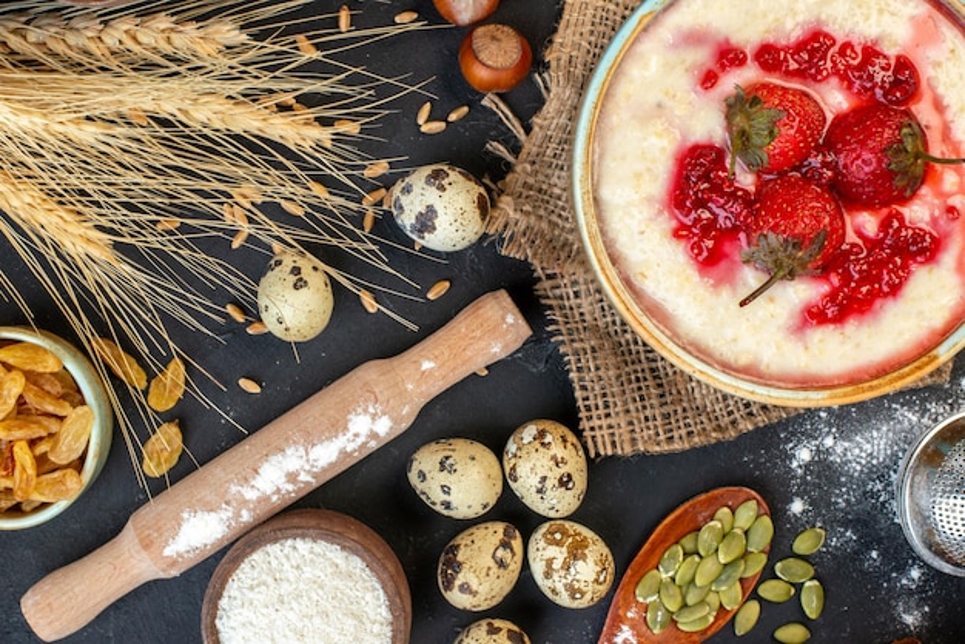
Measured from the camera, pixel <717, 405> sits behind the fresh strawberry at <793, 230> by eight centimetres.
The distance of the wooden rolling pin at <275, 467> from the fresh strawberry at <793, 230> is about twenty-one centimetres.
The real-world distance between pixel <751, 171> and the quail egg at <441, 207> is approximately eleven centimetres.
The camera sees the quail egg at <441, 207> at a depth of fifty-five centimetres.
Out of pixel <316, 231> and pixel <751, 171>, the one further from the camera is pixel <316, 231>.
